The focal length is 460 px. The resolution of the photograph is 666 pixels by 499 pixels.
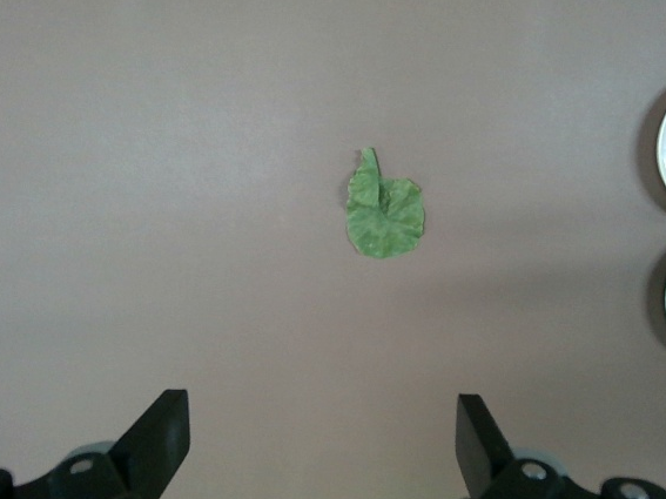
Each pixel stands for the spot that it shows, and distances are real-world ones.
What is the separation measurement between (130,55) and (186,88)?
0.08 meters

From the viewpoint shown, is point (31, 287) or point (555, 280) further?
point (31, 287)

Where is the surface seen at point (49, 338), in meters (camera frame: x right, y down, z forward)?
(-0.408, 0.129, 0.671)

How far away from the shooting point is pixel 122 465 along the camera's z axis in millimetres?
117

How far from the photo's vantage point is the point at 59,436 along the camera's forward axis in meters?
0.69

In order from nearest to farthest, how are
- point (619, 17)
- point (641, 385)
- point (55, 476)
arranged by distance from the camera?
point (55, 476) < point (619, 17) < point (641, 385)

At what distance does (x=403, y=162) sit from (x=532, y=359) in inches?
13.09

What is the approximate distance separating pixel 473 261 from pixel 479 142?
15.9cm

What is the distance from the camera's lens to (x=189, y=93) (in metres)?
0.60

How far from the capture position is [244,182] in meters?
0.62

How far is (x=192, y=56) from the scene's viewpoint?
0.60 metres

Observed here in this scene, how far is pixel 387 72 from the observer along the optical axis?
1.921 feet

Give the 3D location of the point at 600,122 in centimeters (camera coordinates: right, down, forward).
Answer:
(35.1, -16.7, 57.7)

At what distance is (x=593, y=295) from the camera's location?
613mm

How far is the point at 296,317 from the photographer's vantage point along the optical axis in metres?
0.64

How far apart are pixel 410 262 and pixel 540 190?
0.20 meters

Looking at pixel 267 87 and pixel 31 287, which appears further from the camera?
pixel 31 287

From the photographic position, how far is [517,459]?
0.11m

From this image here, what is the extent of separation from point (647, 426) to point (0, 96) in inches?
39.77

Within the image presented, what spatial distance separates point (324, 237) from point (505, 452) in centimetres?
51.7

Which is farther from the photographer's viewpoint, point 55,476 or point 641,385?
point 641,385

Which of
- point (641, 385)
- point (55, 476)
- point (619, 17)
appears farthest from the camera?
point (641, 385)

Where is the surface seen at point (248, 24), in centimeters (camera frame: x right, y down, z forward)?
(-10.9, -29.1, 58.7)
